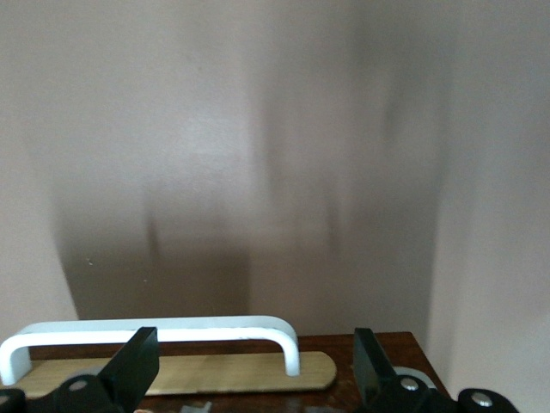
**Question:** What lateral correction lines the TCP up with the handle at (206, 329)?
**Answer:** Left: 2.9 cm.

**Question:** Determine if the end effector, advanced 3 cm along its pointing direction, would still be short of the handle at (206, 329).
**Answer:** No.

